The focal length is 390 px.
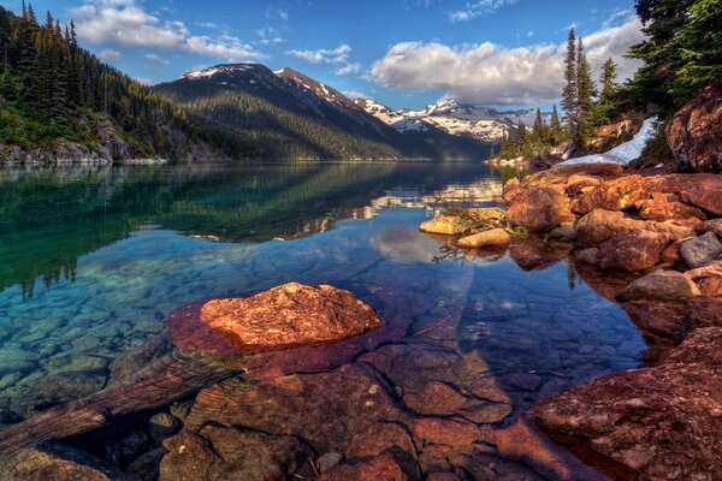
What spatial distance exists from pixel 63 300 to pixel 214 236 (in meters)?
8.81

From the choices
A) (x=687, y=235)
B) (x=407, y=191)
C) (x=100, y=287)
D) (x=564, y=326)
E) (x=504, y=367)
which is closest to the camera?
(x=504, y=367)

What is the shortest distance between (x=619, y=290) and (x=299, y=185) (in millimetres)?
43799

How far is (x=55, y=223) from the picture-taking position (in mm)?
20625

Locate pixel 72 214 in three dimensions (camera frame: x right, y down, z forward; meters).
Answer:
(-17.44, -1.57, 23.47)

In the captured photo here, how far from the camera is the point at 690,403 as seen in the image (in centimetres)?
497

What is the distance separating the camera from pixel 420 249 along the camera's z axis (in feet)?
54.9

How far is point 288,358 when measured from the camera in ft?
24.7

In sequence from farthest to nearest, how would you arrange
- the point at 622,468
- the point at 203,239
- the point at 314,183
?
the point at 314,183 > the point at 203,239 > the point at 622,468

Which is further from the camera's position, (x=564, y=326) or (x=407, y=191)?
(x=407, y=191)

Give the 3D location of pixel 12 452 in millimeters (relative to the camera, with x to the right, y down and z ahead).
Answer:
(-4147, 2528, 4617)

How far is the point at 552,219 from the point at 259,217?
56.4 feet

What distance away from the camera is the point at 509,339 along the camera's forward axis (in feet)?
27.5

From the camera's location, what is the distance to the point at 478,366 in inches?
289

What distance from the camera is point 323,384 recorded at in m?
6.66

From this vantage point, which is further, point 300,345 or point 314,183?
point 314,183

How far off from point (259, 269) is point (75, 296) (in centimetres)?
521

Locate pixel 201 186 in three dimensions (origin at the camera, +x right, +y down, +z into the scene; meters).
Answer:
(-18.83, -6.32, 45.81)

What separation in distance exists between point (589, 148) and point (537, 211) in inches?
1592

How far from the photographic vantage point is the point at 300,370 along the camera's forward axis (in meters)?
7.12

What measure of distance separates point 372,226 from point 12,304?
15799 millimetres

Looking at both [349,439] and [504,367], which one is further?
[504,367]

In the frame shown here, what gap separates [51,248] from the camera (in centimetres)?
1531
